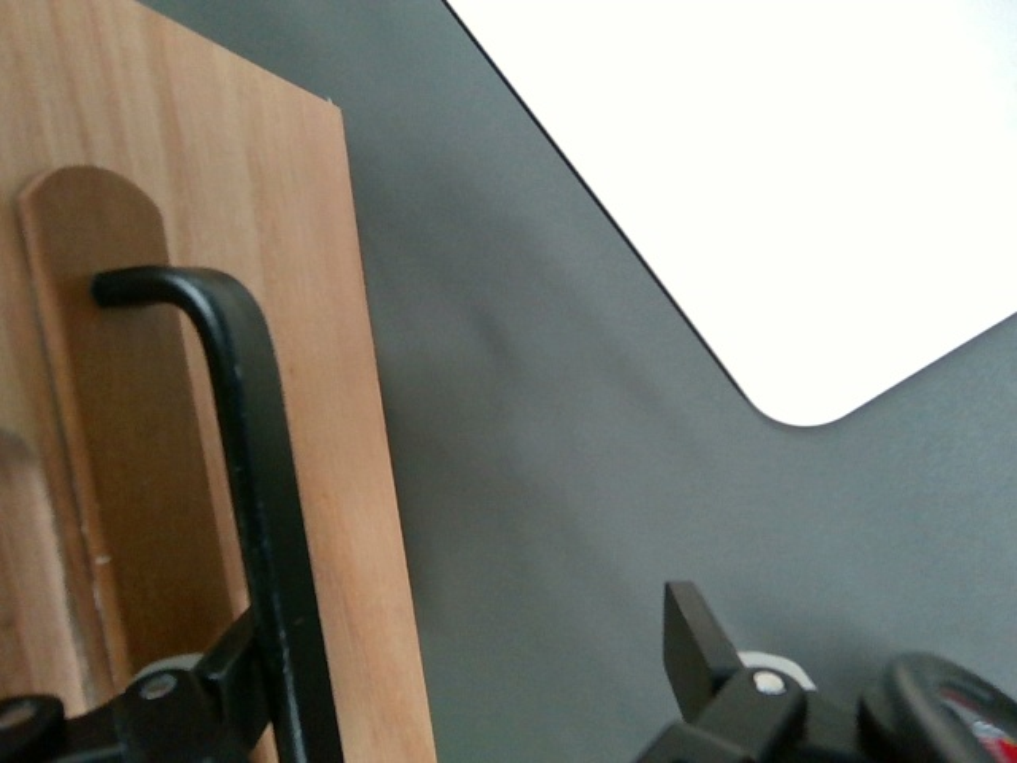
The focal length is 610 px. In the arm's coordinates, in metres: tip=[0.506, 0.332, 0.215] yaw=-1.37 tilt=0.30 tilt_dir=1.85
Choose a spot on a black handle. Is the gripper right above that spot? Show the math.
Black handle: at (269, 525)
Where the gripper would land: (614, 411)
Gap right in the image ~ -0.024 m
Gap up in the image ~ 0.032 m (as if seen from straight overhead; perspective puts the point's pixel below the landing spot)
Image right, in the arm's axes = (cos(yaw), sin(yaw)) = (cos(-1.37), sin(-1.37)) = (0.199, -0.980)
Image up, in the arm's axes = (-sin(yaw), cos(yaw)) = (0.980, 0.199)
Move = gap right * image right + gap up * image up = -0.024 * (0.199, -0.980) + 0.032 * (0.980, 0.199) = (0.027, 0.030) m
Goal = tip + move = (0.506, 0.332) + (0.027, 0.030) = (0.533, 0.362) m
Length of the move = sqrt(0.027**2 + 0.030**2) = 0.040 m
Lined up (within 0.02 m)? 0.040 >= 0.02, so no
